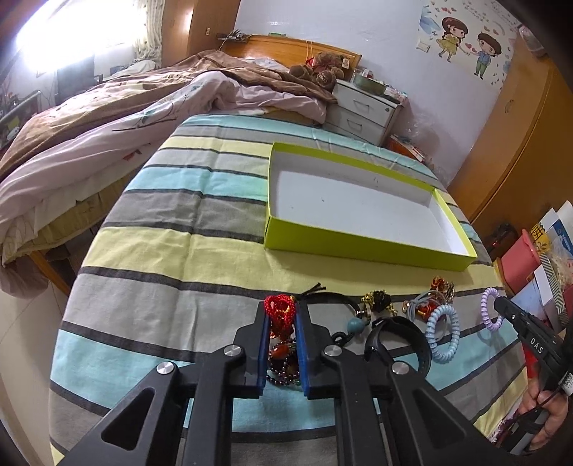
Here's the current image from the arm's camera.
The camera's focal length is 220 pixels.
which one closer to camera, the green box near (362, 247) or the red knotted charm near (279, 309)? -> the red knotted charm
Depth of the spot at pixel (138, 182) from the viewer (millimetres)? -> It's roughly 201 mm from the lens.
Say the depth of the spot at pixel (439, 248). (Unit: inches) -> The spot at pixel (439, 248) sits about 9.8 in away.
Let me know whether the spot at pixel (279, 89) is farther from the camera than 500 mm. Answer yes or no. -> Yes
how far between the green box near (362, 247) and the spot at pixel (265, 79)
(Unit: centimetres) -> 108.8 cm or so.
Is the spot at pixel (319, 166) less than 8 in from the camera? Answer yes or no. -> No
